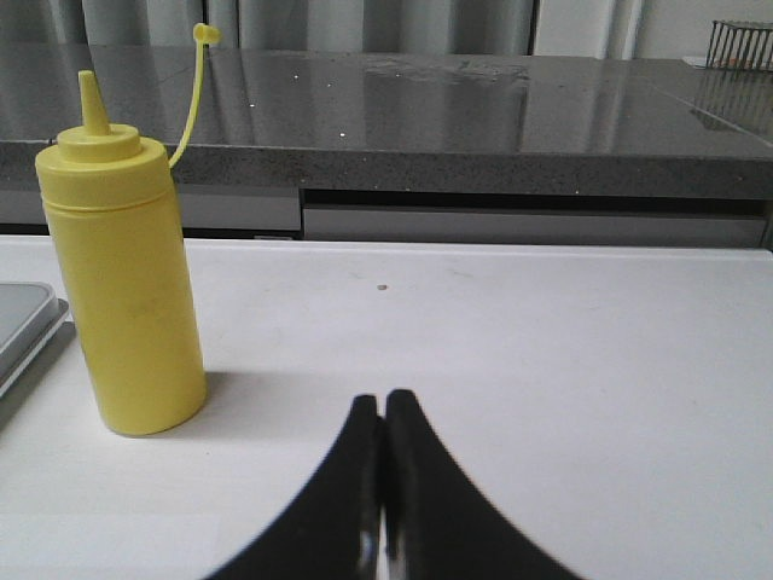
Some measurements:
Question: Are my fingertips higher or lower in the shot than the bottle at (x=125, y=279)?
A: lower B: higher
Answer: A

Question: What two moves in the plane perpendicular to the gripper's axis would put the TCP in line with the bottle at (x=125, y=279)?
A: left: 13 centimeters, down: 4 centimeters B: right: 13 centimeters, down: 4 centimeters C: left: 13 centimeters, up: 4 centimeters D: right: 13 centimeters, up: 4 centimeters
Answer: A

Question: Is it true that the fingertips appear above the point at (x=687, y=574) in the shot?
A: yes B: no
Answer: A

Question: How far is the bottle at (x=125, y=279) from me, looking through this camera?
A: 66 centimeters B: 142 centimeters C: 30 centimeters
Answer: C

